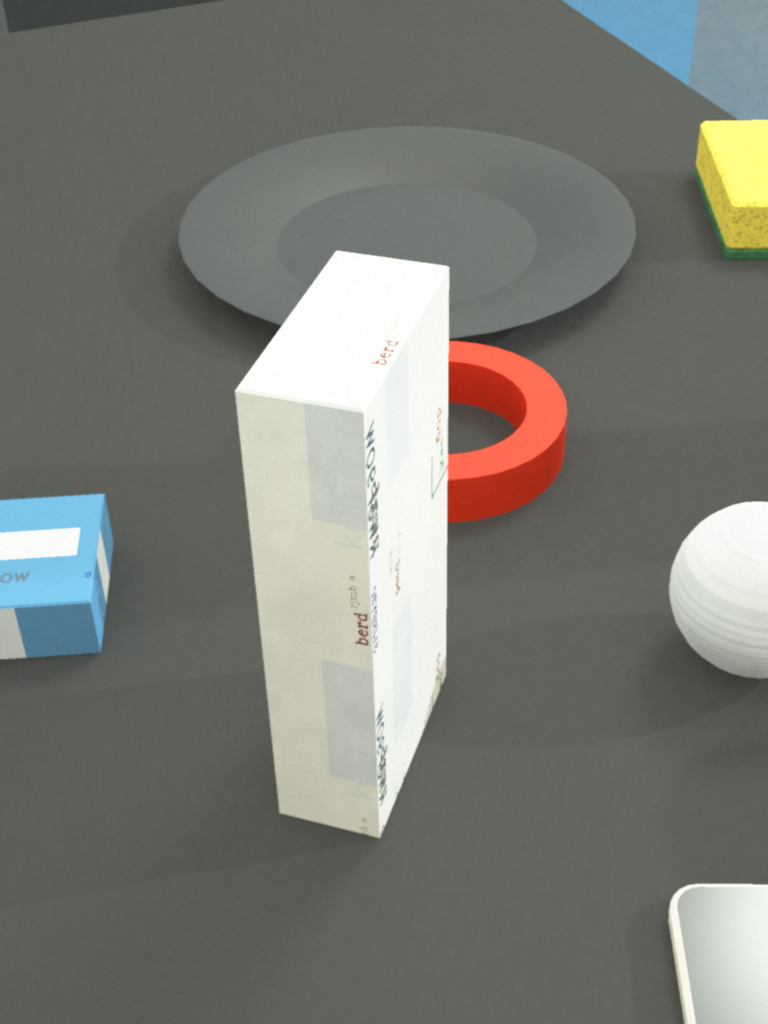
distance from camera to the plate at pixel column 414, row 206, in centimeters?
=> Approx. 85.3 centimeters
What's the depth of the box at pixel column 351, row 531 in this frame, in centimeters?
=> Approx. 40.3 centimeters
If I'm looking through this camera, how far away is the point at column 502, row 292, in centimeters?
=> Approx. 76.6 centimeters
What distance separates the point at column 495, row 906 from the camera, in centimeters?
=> Approx. 46.6 centimeters
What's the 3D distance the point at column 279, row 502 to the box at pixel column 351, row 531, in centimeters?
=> Approx. 2.2 centimeters
